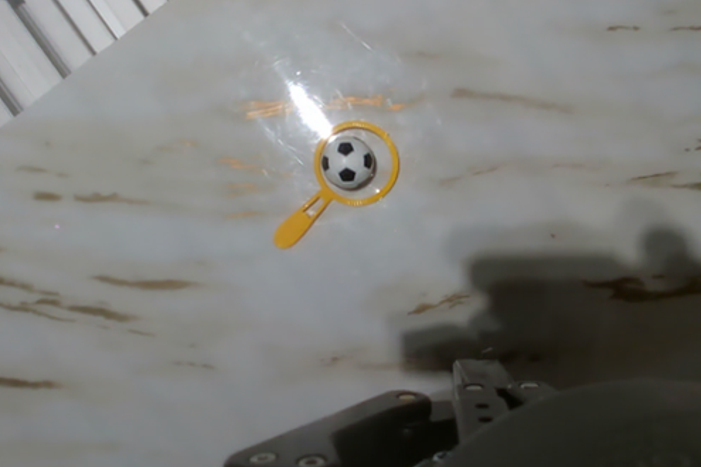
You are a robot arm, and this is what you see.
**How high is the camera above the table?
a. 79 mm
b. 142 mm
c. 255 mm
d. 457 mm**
d

